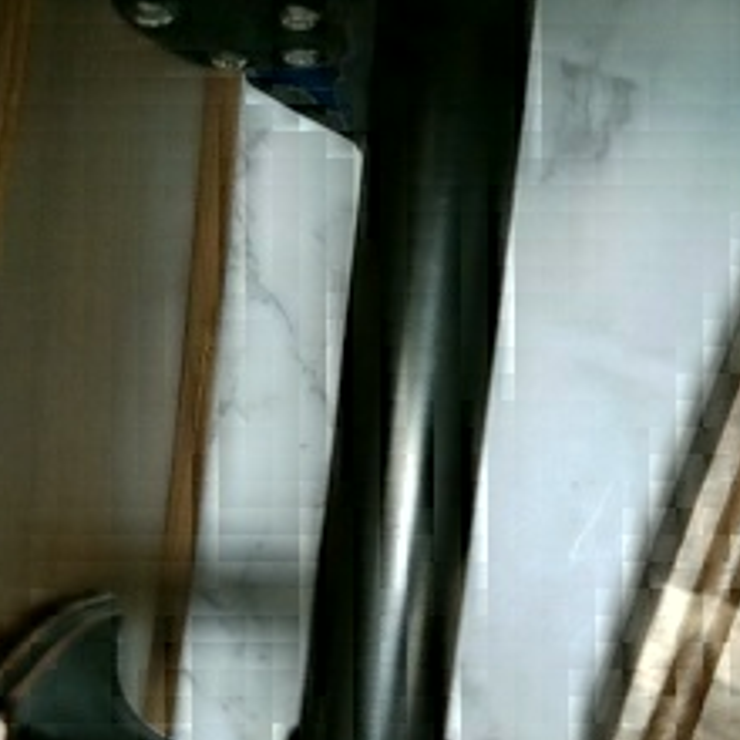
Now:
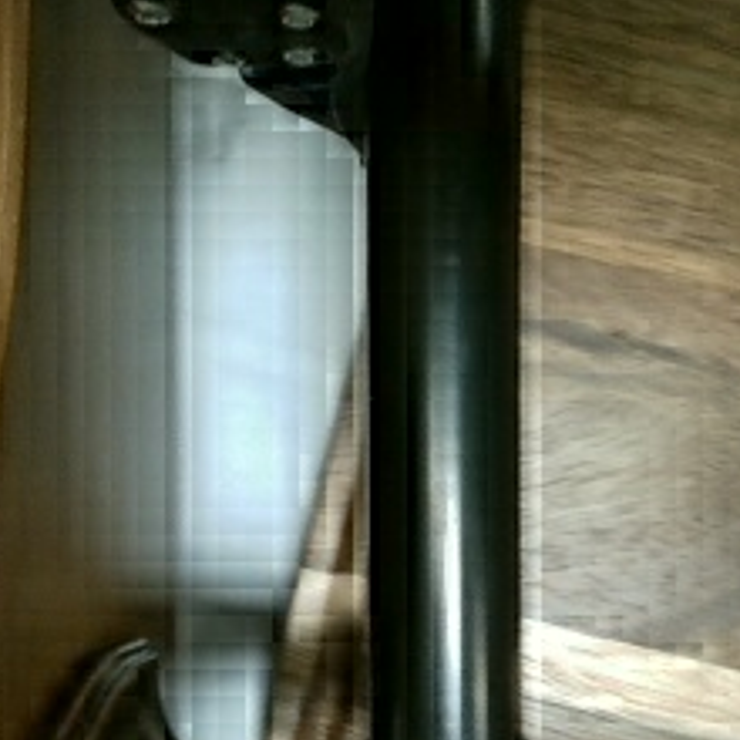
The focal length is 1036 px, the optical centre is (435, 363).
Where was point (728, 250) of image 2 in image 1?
out of view
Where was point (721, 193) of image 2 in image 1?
out of view
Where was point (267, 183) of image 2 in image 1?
[647, 185]
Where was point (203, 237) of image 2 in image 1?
[575, 235]
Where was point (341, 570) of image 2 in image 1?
[696, 591]
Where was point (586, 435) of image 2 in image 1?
out of view
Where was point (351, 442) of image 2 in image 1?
[721, 463]
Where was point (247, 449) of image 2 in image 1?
[595, 454]
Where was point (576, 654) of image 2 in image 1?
out of view
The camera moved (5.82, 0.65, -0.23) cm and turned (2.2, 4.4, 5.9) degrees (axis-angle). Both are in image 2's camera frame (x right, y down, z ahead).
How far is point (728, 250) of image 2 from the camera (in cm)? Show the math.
In image 1: out of view, so can't triangulate
Depth by eye: about 20.7 cm
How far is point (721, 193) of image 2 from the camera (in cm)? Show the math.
In image 1: out of view, so can't triangulate
Depth by eye: about 20.7 cm
